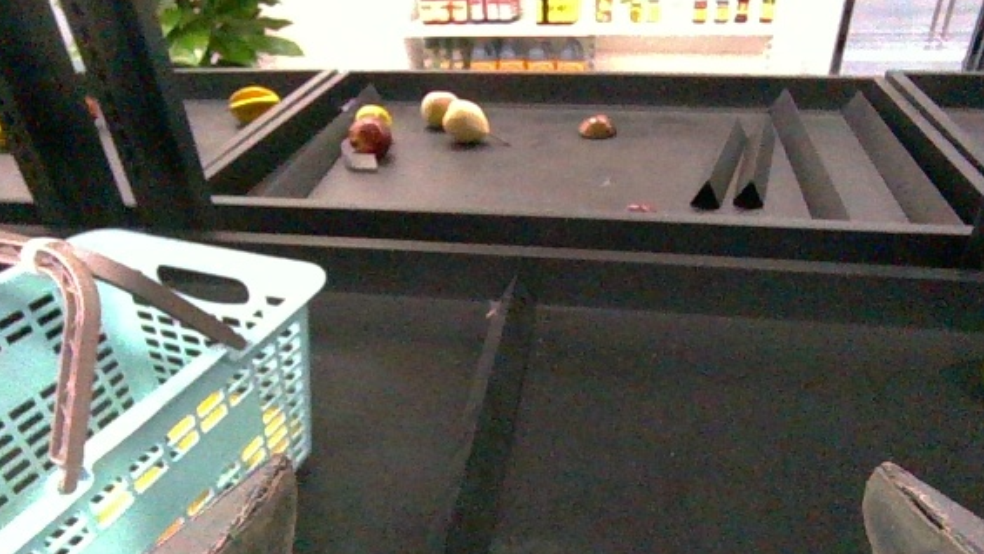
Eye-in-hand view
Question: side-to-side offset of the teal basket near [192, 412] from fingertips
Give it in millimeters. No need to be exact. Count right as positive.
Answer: -225

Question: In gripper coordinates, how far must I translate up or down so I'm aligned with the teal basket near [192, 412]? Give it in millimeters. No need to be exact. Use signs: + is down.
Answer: 203

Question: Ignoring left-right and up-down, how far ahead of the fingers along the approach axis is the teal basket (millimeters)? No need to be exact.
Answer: 287

